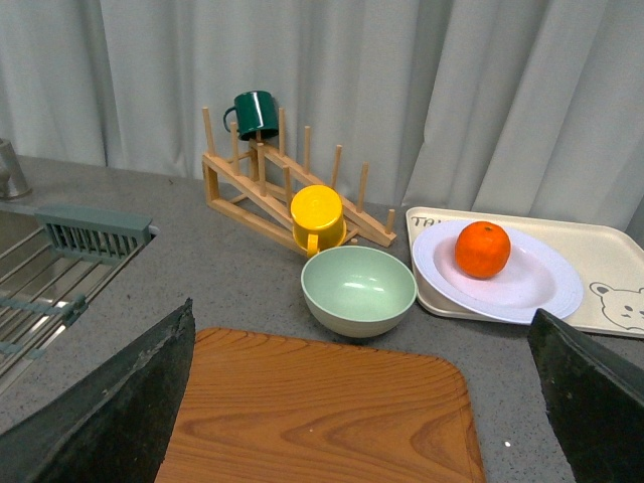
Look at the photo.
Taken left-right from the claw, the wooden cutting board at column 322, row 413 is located 9 millimetres to the left.
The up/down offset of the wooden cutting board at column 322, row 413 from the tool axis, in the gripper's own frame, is 262 millimetres down.
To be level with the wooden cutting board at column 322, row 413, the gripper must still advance 174 millimetres.
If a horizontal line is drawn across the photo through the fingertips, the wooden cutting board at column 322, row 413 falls below it.
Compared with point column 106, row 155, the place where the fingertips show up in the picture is lower.
